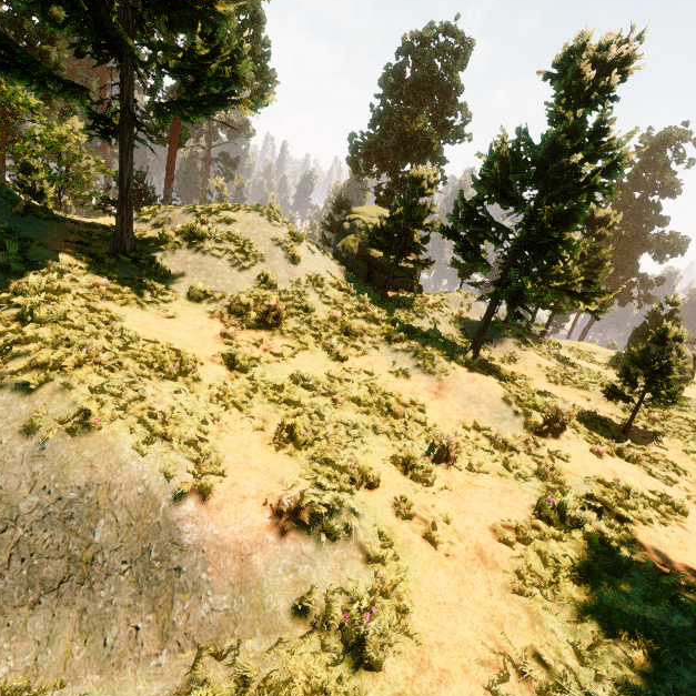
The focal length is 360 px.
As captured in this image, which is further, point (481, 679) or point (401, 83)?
point (401, 83)

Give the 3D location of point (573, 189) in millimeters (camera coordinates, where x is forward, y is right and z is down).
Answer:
(11053, 7037, -4958)

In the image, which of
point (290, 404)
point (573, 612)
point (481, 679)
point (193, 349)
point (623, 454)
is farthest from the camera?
point (623, 454)

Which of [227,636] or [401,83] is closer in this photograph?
[227,636]

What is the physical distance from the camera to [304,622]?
13.0 feet

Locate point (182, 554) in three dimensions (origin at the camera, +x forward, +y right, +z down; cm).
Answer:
(384, -178, 223)

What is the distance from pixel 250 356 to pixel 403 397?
399 cm

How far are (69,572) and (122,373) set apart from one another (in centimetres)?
293

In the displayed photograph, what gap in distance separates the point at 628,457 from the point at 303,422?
8439mm

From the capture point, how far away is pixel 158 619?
3737mm

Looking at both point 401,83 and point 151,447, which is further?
point 401,83

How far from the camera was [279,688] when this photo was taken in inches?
137

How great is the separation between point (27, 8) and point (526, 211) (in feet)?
42.5

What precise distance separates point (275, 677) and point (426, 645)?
1.62 meters

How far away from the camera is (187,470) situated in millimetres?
4328

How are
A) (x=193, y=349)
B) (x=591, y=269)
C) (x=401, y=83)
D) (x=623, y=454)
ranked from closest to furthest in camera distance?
(x=193, y=349)
(x=623, y=454)
(x=591, y=269)
(x=401, y=83)

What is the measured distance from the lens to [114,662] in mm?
3600

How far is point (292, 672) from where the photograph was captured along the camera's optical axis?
356cm

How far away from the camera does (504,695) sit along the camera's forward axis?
11.5ft

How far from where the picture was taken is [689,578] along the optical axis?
4.82 meters

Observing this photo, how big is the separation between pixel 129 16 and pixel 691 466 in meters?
18.5

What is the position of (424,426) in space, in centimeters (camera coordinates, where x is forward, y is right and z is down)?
(814, 176, 181)

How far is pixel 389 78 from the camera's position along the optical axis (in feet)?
100
